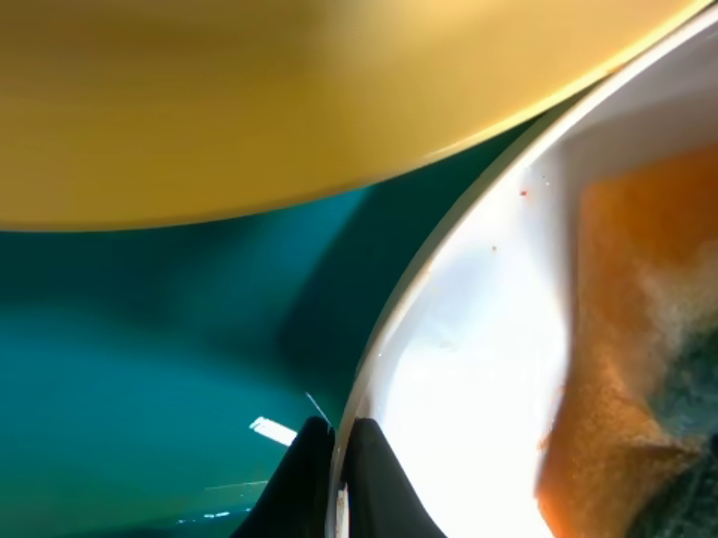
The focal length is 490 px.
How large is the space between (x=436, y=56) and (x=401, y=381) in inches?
2.35

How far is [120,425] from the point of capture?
0.325 feet

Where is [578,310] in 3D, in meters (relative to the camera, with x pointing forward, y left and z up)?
(0.101, -0.045, -0.008)

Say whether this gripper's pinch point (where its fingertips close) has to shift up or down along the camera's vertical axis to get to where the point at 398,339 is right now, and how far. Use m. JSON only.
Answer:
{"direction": "up", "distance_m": 0.021}

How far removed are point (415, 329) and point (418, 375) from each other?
0.036 ft

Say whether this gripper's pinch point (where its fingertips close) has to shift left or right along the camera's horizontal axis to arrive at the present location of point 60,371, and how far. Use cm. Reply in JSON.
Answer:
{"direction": "left", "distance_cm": 5.1}

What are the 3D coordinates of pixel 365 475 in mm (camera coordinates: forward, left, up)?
(70, -1, -30)

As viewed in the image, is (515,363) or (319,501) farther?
(515,363)

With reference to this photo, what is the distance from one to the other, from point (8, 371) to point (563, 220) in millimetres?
106

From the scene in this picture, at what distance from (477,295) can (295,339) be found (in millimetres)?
36

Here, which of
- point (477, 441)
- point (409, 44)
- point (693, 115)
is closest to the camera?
point (409, 44)

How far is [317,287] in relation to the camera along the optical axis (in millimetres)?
89

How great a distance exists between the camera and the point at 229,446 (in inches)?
4.30

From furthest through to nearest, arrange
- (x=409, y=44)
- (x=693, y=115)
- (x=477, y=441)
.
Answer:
(x=477, y=441)
(x=693, y=115)
(x=409, y=44)

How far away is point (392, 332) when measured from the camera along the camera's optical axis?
90 millimetres

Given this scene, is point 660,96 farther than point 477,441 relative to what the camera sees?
No

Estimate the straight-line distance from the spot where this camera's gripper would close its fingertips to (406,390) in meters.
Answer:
0.017

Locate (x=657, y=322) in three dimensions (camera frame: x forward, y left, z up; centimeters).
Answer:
(10.0, -6.0, -1.1)

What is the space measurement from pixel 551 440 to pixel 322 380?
56 millimetres

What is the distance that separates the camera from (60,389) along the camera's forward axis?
0.299ft

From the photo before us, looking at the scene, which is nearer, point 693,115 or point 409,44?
point 409,44

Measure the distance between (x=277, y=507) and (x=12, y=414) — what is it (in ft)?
0.217

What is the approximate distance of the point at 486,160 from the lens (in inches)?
3.22

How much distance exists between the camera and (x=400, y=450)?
10.4cm

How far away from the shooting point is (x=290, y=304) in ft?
0.296

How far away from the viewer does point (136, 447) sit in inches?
4.08

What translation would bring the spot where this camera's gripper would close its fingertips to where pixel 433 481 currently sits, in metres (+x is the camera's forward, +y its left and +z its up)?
(0.015, -0.022, -0.014)
